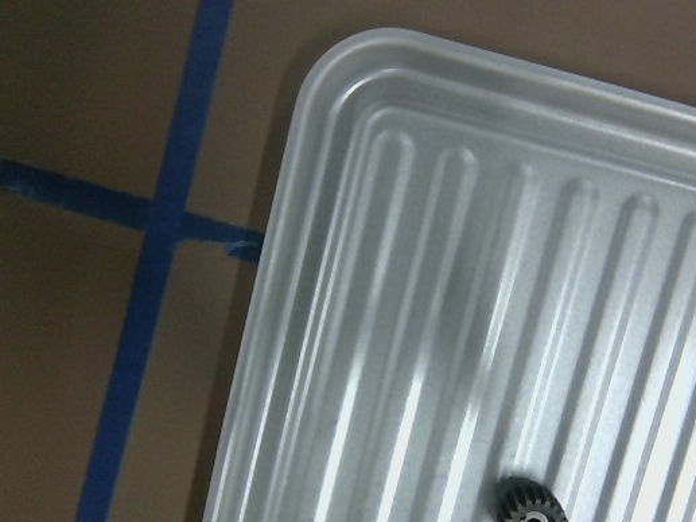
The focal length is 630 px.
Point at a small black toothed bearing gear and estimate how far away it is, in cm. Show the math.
Position in the image: (531, 517)
Opposite edges: (497, 519), (566, 519)
Size in the image = 566 - 497 = 69 px
Real size ≈ 2.1 cm
Depth = focal length · real size / size in the image = 630 · 2.1 / 69 = 19.2 cm
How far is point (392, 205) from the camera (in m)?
0.19
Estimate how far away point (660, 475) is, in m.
0.21
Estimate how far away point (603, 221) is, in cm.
19.7
